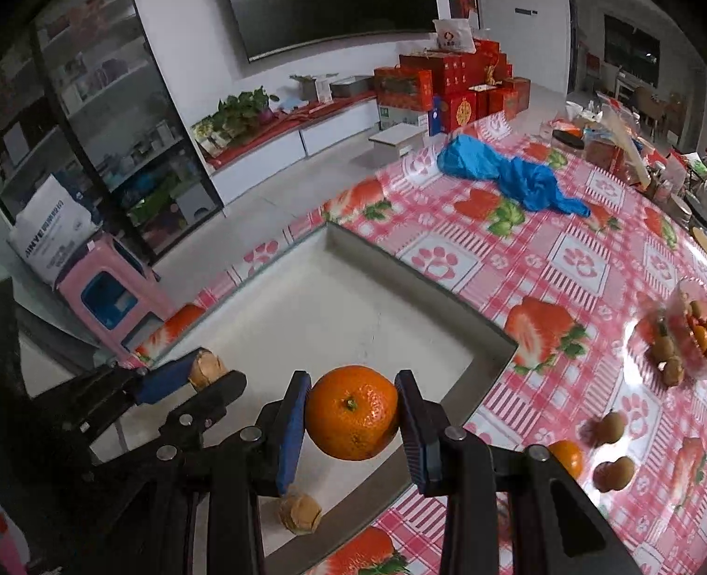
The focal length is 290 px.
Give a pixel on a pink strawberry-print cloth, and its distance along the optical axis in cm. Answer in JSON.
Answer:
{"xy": [569, 269], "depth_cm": 24.6}

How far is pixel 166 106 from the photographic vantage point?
35.47 inches

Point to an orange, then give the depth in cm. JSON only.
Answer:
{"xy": [567, 458], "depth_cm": 12.2}

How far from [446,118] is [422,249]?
1.778m

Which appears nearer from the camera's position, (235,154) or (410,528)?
(410,528)

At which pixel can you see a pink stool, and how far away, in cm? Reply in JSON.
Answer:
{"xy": [106, 292], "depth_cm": 89.0}

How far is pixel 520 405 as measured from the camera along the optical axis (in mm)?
178

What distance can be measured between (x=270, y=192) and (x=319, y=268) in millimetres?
1357

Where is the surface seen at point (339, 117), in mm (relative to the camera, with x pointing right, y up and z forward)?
(-80, 1045, 1538)

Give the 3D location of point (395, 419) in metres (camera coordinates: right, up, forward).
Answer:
(0.016, -0.048, 0.097)

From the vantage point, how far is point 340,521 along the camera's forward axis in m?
0.145

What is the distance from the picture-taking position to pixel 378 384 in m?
0.100

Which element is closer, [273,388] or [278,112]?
[273,388]

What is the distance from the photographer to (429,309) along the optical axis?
9.21 inches

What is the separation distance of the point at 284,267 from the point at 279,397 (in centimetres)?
12.3

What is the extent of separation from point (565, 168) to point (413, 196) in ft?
1.007

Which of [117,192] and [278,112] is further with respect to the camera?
[278,112]

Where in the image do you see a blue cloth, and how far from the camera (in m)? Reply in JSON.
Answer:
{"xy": [513, 173], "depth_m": 0.337}

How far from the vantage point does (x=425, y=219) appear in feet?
1.047

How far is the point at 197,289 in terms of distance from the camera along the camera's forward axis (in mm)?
1111

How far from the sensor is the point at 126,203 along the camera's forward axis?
995mm
